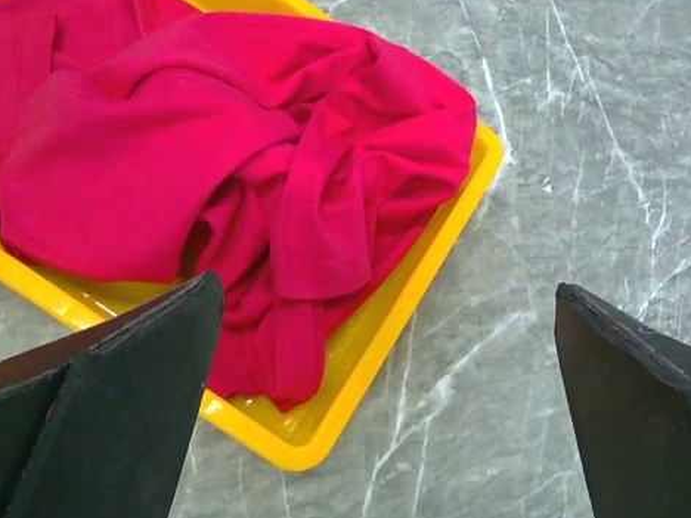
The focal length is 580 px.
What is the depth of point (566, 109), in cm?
50.9
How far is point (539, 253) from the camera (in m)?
0.446
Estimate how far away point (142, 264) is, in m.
0.305
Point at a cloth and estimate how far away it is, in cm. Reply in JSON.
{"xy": [151, 139], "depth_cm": 30.4}
